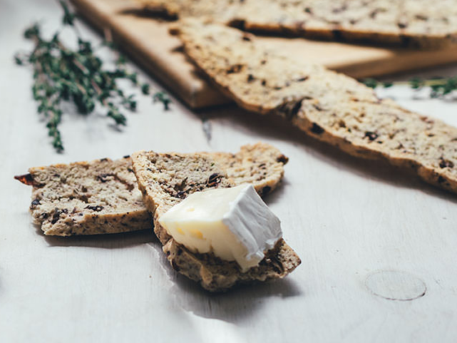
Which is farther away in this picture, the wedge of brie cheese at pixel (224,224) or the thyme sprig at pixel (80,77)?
The thyme sprig
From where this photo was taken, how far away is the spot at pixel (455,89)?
76.0 centimeters
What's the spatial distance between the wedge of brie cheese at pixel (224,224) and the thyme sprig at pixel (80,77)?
18.8 centimeters
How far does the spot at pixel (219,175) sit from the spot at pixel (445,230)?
10.3 centimeters
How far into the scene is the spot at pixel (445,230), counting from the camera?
64.8 centimeters
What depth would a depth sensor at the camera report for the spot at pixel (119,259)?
63.1 centimeters
